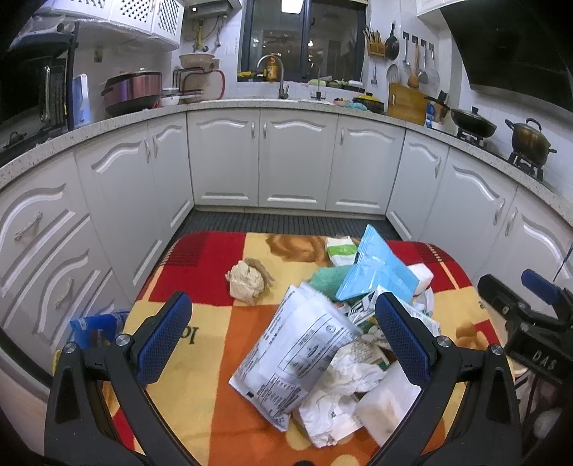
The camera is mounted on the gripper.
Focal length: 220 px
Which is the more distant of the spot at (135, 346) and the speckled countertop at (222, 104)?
The speckled countertop at (222, 104), by depth.
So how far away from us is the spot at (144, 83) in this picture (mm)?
Roughly 704mm.
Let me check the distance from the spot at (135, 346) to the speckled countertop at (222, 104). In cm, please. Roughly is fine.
Close to 132cm.
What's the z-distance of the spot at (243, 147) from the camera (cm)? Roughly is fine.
Depth: 125cm.
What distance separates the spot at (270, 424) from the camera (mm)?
It's roughly 155mm from the lens.
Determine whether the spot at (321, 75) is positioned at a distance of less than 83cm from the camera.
No
